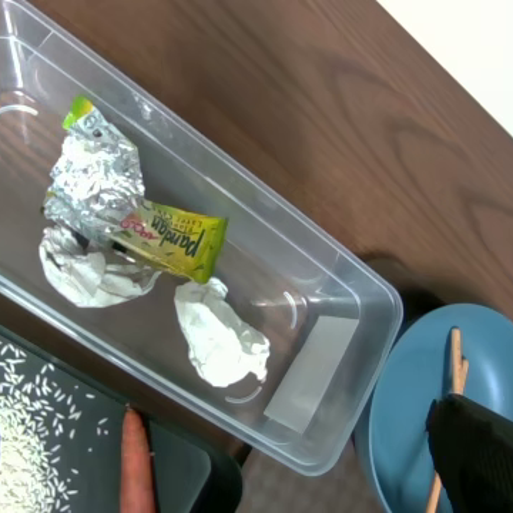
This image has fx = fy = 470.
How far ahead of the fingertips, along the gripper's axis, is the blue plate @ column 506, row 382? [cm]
26.2 cm
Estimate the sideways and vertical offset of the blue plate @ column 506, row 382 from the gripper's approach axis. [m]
right by 0.276 m; down by 0.220 m
